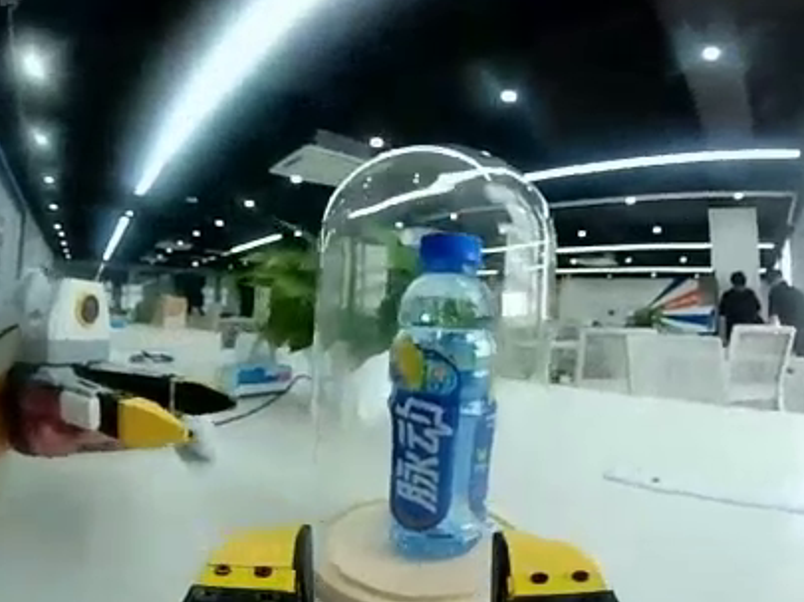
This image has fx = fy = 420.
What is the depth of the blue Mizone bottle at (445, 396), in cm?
25.3
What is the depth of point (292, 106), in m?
3.09
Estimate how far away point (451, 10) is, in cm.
203.7
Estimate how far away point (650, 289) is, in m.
4.53
